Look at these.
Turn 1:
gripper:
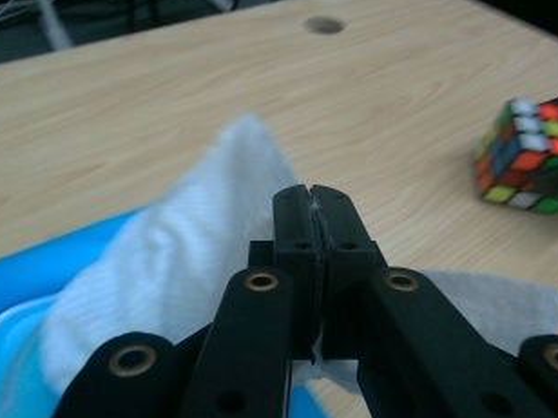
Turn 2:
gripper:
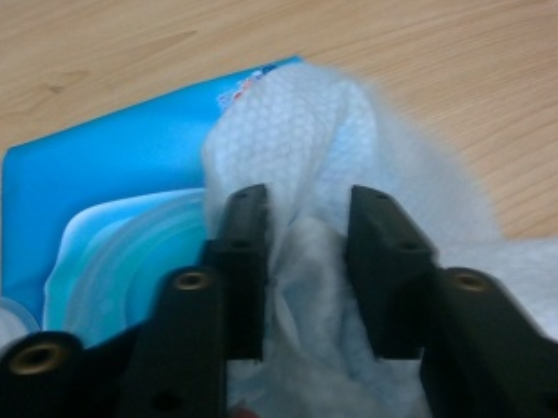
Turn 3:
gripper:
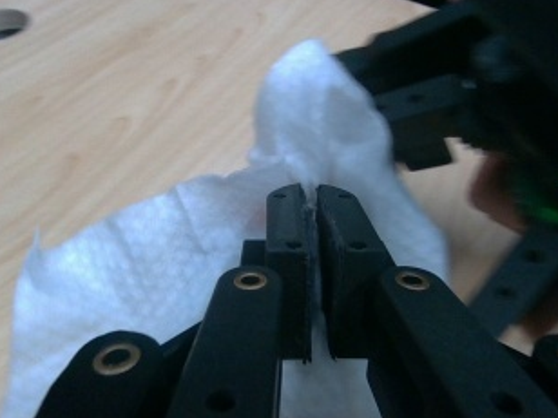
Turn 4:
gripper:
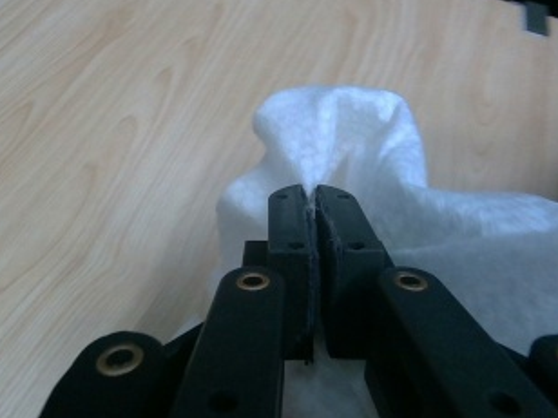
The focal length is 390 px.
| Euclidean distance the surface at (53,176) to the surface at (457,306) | 0.229 m |
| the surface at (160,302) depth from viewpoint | 0.198 m |
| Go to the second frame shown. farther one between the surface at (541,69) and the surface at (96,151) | the surface at (541,69) |
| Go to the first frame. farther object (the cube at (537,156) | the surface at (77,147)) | the surface at (77,147) |
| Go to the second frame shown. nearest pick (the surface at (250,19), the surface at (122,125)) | the surface at (122,125) |
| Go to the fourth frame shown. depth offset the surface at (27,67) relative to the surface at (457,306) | 0.195 m |
